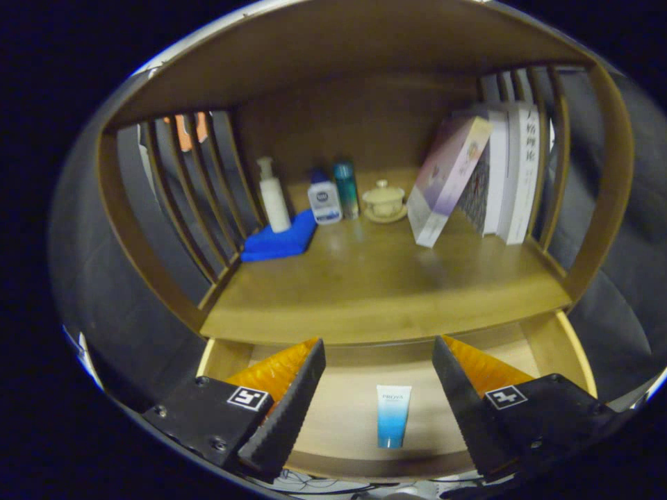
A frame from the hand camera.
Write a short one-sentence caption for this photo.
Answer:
A gripper reaches toward a tube in an open drawer beneath a shelf of bottles and books.
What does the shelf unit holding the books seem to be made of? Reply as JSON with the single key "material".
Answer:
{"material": "wood"}
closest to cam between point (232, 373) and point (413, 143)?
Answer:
Point (232, 373), I think.
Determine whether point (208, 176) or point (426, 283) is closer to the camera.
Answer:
point (426, 283)
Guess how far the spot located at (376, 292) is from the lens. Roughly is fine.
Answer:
Its depth is about 0.28 m.
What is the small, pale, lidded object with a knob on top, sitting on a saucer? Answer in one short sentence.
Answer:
It is a lidded tea cup.
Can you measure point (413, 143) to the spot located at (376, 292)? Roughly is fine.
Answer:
That's roughly 0.35 m.
